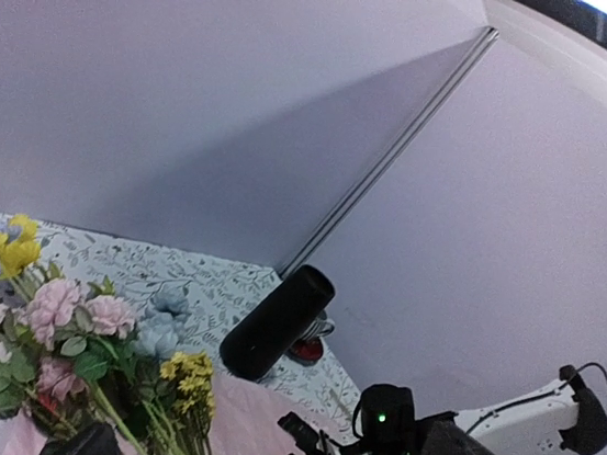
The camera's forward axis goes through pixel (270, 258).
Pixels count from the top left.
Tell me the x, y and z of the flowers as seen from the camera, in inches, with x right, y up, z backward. (-7.9, -3.3, -13.6)
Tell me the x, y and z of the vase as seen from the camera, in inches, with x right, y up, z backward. (0.4, -4.0, -22.7)
